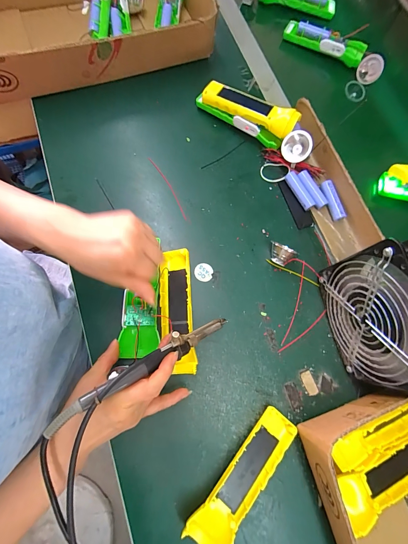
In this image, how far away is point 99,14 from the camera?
43.8cm

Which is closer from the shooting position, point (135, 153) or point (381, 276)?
point (381, 276)

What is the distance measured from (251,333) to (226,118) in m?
0.35

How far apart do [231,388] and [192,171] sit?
333mm

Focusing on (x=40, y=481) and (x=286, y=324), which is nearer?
(x=40, y=481)

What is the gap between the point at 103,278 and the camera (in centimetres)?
25.1

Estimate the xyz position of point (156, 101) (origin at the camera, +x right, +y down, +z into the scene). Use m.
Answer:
(-0.083, -0.303, 0.451)

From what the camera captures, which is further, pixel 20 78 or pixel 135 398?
pixel 20 78

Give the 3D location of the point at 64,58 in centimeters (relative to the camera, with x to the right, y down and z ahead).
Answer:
(-21.5, -32.9, 39.3)

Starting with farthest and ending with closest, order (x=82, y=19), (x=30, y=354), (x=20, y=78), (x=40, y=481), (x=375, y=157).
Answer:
(x=375, y=157)
(x=82, y=19)
(x=20, y=78)
(x=40, y=481)
(x=30, y=354)

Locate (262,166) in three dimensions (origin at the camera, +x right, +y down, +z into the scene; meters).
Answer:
(0.098, -0.177, 0.426)

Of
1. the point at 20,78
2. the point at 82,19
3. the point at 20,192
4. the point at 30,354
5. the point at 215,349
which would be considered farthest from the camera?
the point at 82,19

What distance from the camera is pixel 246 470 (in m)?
0.30

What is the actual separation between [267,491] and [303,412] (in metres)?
0.10

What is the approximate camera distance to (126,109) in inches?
17.56

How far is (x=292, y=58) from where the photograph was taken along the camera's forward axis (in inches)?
22.28

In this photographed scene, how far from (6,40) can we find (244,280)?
0.64 metres

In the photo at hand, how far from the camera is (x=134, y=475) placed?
0.994ft

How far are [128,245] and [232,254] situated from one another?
0.19 metres

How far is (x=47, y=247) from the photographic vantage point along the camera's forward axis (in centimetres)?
24.6

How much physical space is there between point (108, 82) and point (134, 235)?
1.232 ft

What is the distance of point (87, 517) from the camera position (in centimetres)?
80.5

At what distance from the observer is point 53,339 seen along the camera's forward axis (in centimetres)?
24.7
